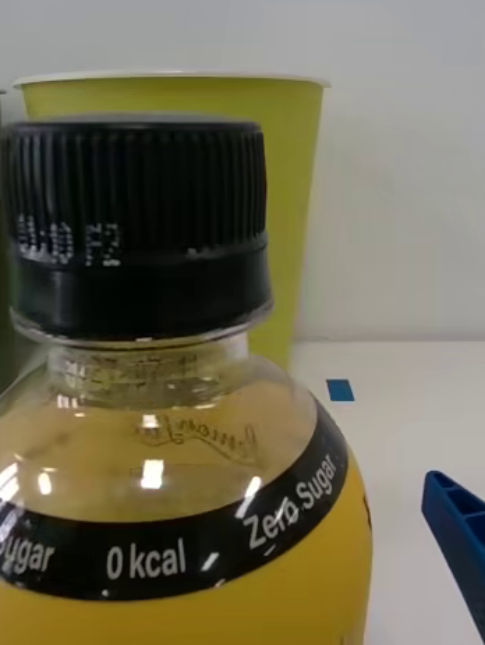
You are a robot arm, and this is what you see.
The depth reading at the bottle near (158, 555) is 5.5 cm.
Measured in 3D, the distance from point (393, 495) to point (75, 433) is 29.8 cm.
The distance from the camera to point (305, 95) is 32.9 cm.
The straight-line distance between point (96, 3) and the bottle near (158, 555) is 46.8 cm.
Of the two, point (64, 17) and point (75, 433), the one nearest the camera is point (75, 433).
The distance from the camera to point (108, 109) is 29.3 cm.
